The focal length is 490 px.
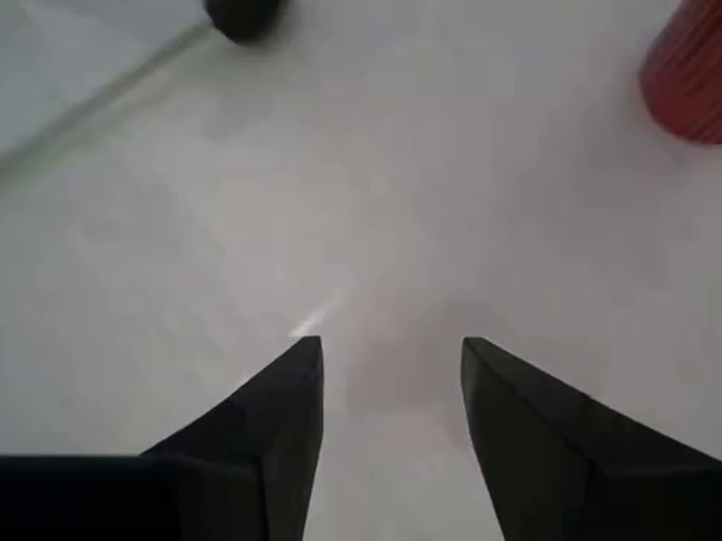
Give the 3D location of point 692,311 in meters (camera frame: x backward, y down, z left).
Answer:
(-0.202, 0.017, -0.136)

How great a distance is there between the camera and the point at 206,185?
25.5 centimetres

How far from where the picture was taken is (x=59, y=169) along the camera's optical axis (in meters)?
0.28

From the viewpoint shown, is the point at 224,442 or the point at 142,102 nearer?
the point at 224,442

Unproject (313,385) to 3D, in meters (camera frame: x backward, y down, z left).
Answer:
(-0.084, 0.020, 0.008)

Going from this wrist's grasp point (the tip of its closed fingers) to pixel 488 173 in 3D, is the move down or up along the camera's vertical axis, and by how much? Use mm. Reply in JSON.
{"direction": "up", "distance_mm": 64}

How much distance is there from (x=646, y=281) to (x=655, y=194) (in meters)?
0.04

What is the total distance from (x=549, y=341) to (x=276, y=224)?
0.14 m

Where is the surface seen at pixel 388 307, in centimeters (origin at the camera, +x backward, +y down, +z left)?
(-22.8, 1.7, -1.3)

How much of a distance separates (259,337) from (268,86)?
0.13 metres

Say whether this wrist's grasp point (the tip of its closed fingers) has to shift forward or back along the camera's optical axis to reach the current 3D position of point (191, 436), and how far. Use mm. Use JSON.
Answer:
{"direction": "back", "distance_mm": 48}

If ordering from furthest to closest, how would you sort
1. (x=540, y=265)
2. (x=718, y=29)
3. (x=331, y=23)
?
(x=331, y=23) → (x=540, y=265) → (x=718, y=29)

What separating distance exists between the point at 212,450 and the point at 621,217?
20.6cm

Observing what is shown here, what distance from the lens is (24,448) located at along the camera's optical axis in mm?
259

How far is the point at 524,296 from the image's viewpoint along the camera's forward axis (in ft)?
0.71

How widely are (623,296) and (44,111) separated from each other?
1.060ft

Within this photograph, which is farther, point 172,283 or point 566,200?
point 172,283

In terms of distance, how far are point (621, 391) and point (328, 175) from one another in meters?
0.16

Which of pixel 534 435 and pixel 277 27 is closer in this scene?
pixel 534 435

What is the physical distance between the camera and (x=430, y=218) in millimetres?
229

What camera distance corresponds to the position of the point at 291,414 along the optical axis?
0.227 feet

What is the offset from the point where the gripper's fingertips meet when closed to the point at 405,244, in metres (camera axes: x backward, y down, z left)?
(-0.120, -0.031, -0.012)

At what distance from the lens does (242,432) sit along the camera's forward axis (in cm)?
6.3

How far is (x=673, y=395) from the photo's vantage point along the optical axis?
20.0cm

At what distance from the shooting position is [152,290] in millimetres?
254

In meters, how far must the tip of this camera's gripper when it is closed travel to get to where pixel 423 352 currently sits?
0.12

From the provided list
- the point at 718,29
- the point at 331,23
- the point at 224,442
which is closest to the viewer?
the point at 224,442
